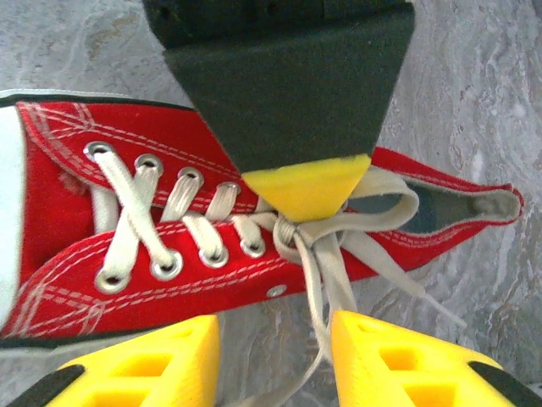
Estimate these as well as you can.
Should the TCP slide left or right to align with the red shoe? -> left
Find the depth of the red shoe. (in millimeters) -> 109
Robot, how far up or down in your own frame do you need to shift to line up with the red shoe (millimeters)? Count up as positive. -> 6
